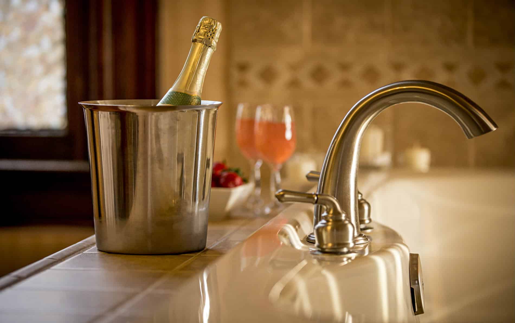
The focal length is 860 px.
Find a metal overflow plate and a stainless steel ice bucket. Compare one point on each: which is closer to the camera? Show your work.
Metal overflow plate: at (416, 284), depth ≈ 119.7 cm
Stainless steel ice bucket: at (150, 174), depth ≈ 106.6 cm
Compare the depths: 106.6 < 119.7
Closer: stainless steel ice bucket
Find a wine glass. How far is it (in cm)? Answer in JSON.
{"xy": [250, 154], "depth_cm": 175.1}
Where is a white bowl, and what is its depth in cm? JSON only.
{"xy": [227, 200], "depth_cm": 138.4}
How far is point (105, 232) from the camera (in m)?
1.093
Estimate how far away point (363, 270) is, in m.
1.089
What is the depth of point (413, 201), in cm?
217.3
